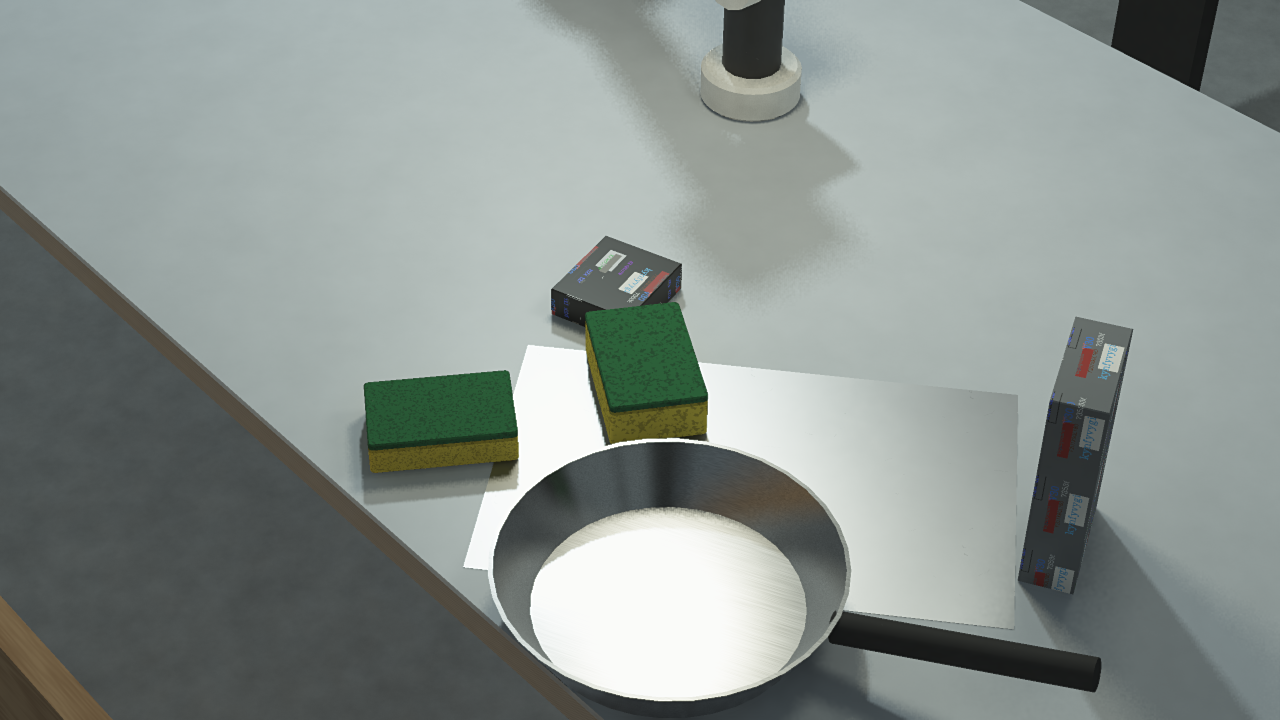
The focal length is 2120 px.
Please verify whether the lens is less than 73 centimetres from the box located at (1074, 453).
Nope.

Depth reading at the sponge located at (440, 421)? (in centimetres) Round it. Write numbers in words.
One hundred fifty-three centimetres.

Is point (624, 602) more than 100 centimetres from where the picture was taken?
Yep.

